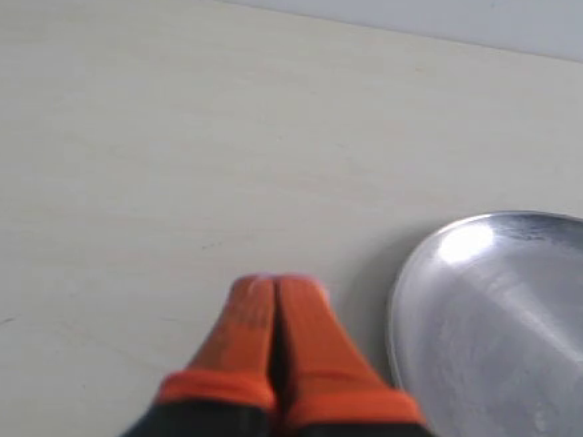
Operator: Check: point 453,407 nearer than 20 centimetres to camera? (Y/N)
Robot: N
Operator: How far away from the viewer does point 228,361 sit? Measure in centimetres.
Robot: About 8.8 centimetres.
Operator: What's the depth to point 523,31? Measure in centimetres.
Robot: 66.5 centimetres from the camera.
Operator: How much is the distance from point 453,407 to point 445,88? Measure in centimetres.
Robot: They're about 33.7 centimetres apart.
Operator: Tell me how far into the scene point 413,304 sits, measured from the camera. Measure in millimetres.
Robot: Looks like 369 millimetres.
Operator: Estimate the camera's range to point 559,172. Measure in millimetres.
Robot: Estimated at 515 millimetres.
